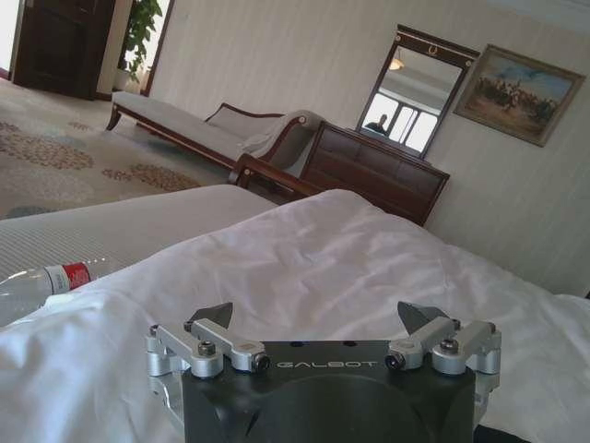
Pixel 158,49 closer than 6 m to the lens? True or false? true
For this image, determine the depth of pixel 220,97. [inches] 147.0 in, roughly.
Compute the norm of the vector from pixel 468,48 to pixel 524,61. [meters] Just about 0.449 m.
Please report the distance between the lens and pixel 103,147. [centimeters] Looks like 284.1 cm.
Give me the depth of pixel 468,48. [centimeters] 300.1 cm or so.
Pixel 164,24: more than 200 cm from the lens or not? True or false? true
